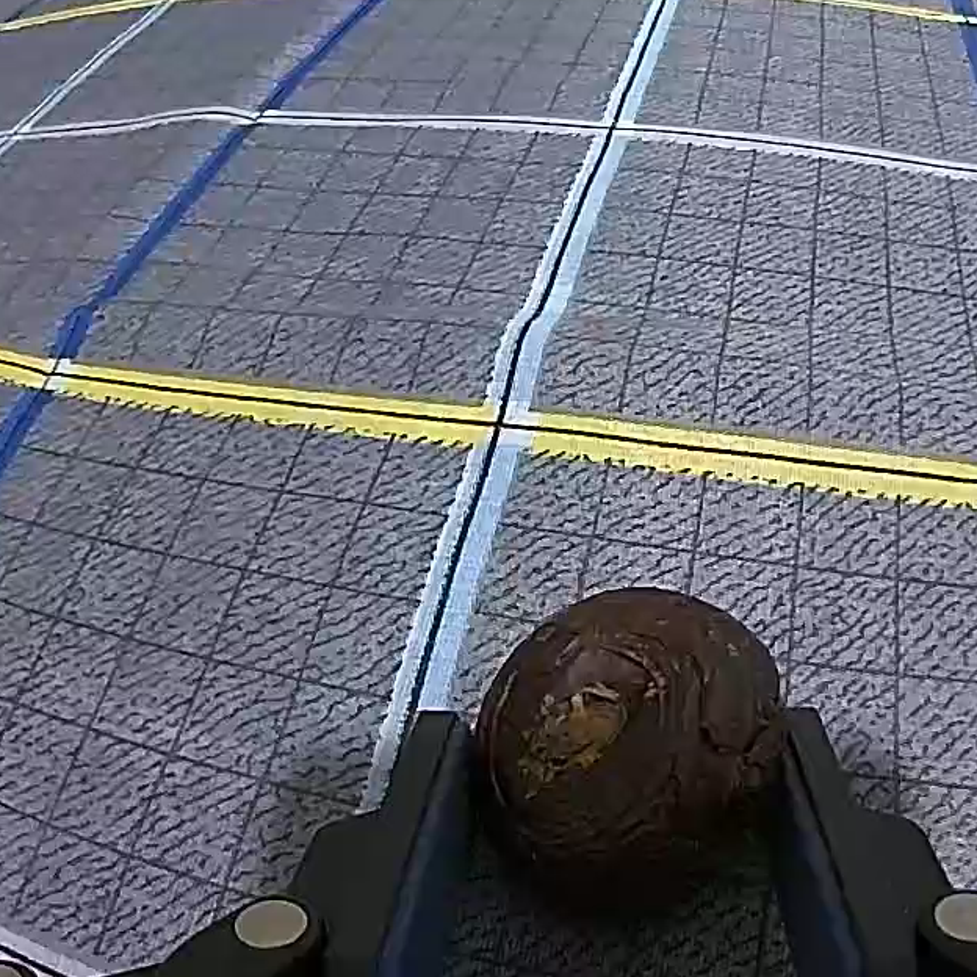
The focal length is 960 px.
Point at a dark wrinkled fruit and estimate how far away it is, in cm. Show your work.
Position in the image: (631, 725)
Edges: (513, 857), (745, 626)
Apparent span = √((745 − 513)² + (857 − 626)²) = 327 px
Real span ≈ 3.8 cm
Depth = focal length × real span / apparent span = 960 × 3.8 / 327 = 11.2 cm
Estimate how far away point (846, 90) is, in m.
0.248
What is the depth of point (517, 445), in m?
0.165
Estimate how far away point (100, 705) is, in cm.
13.4
